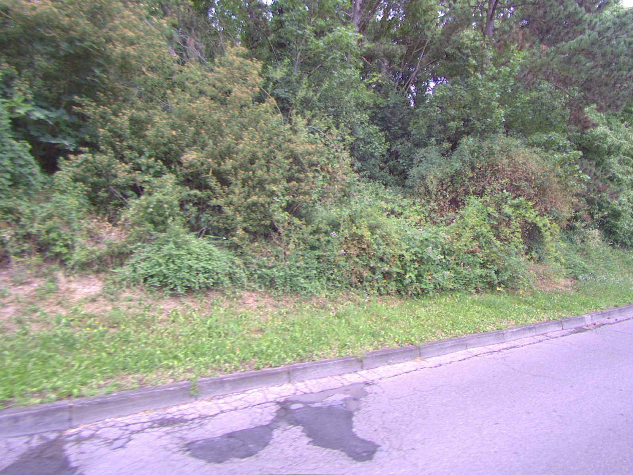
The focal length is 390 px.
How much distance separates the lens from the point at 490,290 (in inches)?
309

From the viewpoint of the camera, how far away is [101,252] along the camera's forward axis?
5334 mm

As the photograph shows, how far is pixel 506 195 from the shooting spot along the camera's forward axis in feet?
29.2

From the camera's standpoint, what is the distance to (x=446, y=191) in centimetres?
1011

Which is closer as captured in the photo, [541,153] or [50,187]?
[50,187]

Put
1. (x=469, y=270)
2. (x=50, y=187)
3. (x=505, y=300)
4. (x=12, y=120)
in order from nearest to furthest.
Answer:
(x=50, y=187)
(x=12, y=120)
(x=505, y=300)
(x=469, y=270)

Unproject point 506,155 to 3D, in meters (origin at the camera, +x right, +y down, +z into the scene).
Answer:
(4.62, -1.92, 9.70)

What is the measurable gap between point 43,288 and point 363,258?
4.79m

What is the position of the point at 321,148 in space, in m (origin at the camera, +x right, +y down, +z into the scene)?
(0.07, -1.43, 6.50)

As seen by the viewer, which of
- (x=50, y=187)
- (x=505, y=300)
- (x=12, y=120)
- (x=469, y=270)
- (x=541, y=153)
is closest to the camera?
(x=50, y=187)

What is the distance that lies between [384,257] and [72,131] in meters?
5.69

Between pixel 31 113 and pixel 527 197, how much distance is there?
9.46 meters

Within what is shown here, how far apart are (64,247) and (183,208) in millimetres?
1652

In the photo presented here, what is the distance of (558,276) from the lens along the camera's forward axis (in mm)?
10989

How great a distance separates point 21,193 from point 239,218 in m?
3.03

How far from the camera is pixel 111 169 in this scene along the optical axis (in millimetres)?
6518

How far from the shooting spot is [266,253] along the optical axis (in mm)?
6400

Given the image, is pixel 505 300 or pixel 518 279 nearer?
pixel 505 300

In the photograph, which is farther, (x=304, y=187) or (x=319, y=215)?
(x=319, y=215)

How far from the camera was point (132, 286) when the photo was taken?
5024 mm

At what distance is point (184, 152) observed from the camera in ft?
20.1

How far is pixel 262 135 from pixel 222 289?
2.56 metres

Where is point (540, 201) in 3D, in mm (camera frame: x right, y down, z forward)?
(5519, -855, 9856)
